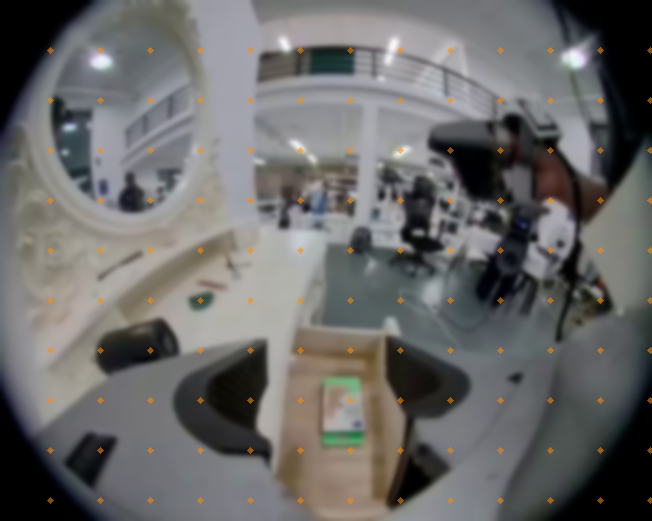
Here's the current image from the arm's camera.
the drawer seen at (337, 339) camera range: 0.31 meters
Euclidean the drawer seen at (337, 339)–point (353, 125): 4.01 meters
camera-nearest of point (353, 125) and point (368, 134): Point (368, 134)
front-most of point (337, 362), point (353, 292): Point (337, 362)
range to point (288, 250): 0.52 meters
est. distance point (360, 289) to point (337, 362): 1.45 meters
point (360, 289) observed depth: 1.72 meters
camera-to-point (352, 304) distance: 1.50 meters
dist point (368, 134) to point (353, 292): 2.36 meters
